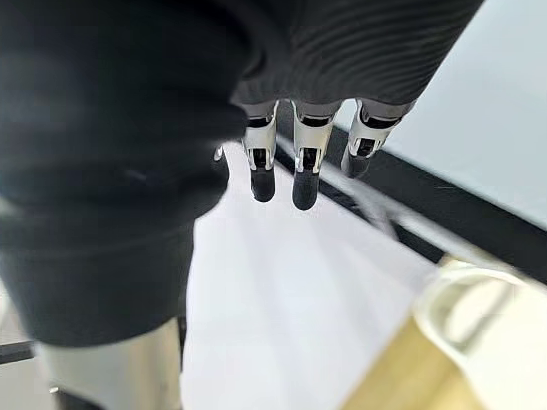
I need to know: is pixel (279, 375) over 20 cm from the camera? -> yep
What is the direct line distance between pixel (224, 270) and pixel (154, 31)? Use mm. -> 530
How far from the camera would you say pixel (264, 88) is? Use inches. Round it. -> 3
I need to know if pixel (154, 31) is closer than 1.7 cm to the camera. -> nope
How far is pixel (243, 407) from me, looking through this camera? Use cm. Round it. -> 49
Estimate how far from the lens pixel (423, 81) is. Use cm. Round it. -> 8
